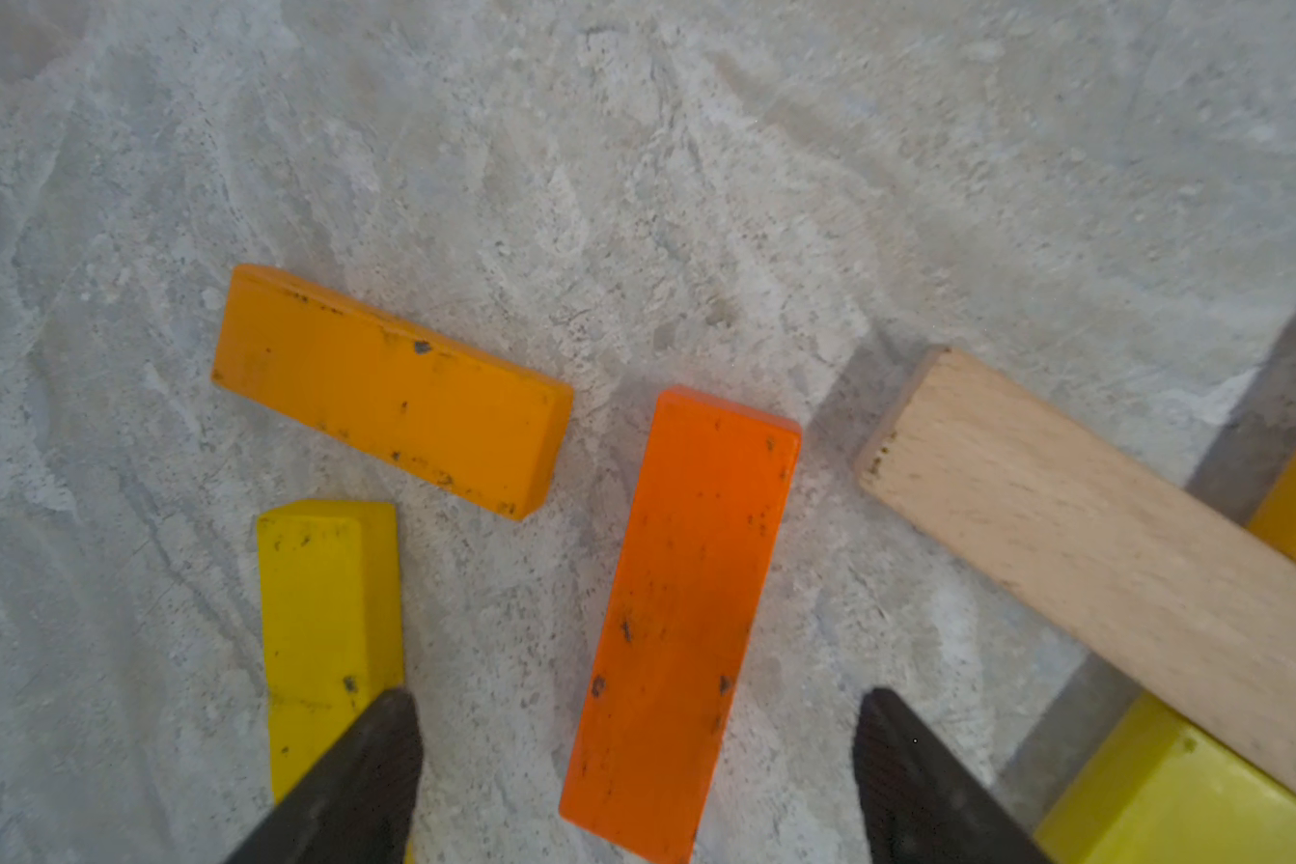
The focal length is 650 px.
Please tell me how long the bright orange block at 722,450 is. 9.0 cm
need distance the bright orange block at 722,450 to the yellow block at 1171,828 9.5 cm
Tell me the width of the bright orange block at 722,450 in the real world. 2.8 cm
